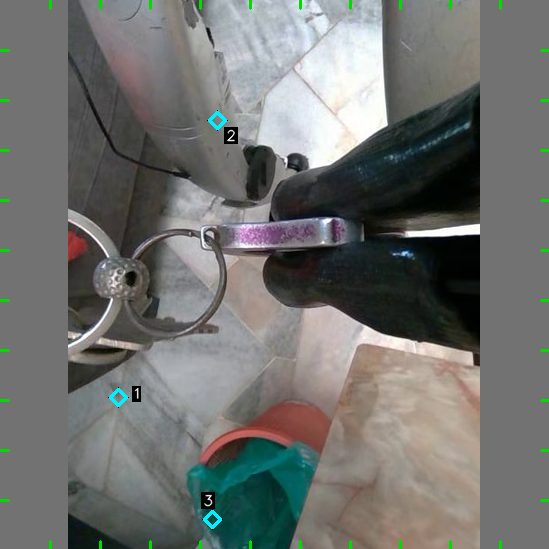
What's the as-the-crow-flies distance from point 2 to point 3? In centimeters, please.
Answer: 71.6 cm
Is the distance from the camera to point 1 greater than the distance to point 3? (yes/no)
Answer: Yes
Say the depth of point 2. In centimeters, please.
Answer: 36.8 cm
